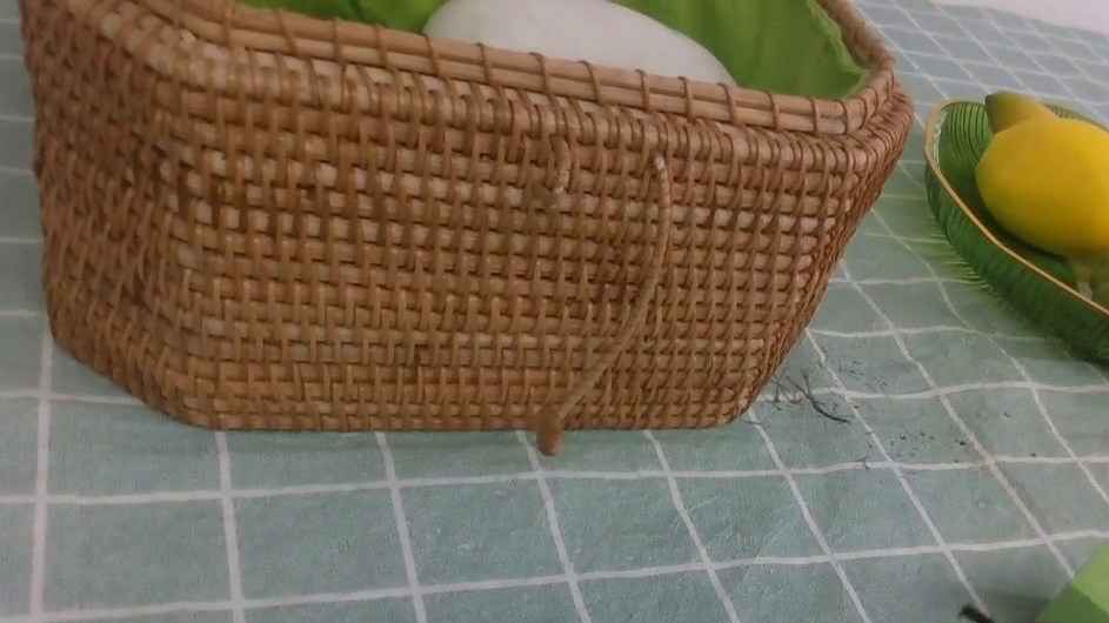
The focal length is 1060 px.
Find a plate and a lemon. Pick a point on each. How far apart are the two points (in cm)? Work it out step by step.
Plate: pixel (1024, 274), depth ~ 48.0 cm
Lemon: pixel (1061, 174), depth ~ 52.9 cm
Difference across the image ~ 6.8 cm
Depth difference = 52.9 - 48.0 = 4.9 cm
Straight-line distance = sqrt(difference across the image**2 + depth difference**2) = sqrt(6.8**2 + 4.9**2) = 8.4 cm
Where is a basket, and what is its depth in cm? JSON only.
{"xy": [398, 230], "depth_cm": 28.9}
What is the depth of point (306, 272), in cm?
29.1
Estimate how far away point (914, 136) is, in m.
0.629
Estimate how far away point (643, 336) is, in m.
0.342
